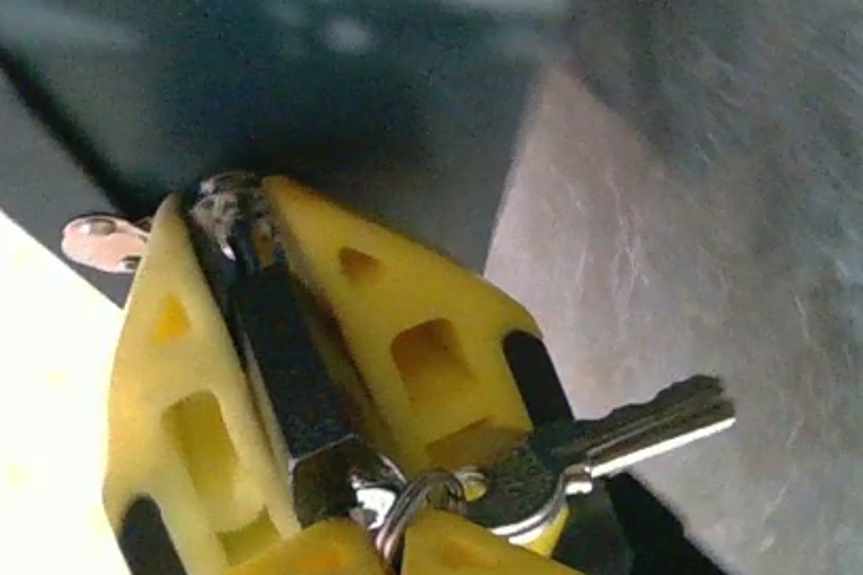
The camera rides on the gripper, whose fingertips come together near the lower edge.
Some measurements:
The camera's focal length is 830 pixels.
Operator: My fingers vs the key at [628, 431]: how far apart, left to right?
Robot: 2.8 cm right
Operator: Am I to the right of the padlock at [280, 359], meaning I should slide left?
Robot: Yes
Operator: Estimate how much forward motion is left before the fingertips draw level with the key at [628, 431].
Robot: 1.2 cm
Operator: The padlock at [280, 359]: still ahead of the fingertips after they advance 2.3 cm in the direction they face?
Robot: No
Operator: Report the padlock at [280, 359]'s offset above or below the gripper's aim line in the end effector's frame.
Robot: 2.0 cm up
